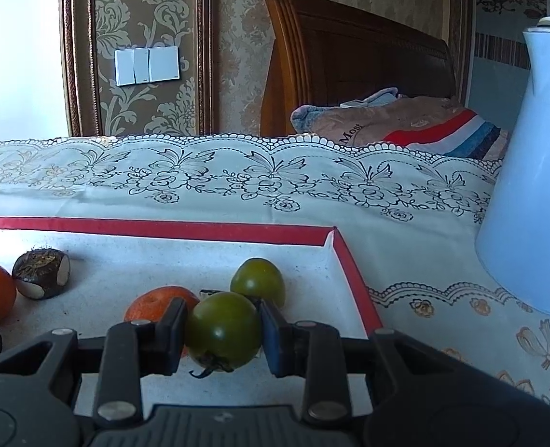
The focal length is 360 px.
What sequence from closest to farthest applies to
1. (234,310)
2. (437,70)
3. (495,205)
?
(234,310) < (495,205) < (437,70)

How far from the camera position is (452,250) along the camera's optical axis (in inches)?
12.06

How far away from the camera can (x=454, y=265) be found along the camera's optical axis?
28.5 cm

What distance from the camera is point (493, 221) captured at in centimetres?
28.6

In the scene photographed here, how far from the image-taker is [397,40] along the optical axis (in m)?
1.524

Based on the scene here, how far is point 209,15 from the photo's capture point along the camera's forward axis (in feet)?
2.777

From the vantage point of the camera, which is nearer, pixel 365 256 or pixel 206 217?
pixel 365 256

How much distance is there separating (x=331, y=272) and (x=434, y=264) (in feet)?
0.335

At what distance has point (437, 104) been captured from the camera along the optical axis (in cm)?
154.4

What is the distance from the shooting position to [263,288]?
202 millimetres

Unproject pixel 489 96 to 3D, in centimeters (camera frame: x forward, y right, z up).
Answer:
(278.4, 204.9, 115.3)

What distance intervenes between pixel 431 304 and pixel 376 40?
1463 mm

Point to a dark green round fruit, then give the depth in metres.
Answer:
(224,330), 0.119 metres

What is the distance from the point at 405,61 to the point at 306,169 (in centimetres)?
149.7

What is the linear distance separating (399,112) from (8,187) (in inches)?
48.60

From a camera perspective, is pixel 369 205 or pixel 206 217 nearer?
pixel 206 217

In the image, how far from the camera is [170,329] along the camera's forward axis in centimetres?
10.2

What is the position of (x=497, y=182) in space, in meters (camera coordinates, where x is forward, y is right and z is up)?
(0.292, 0.212, 0.037)
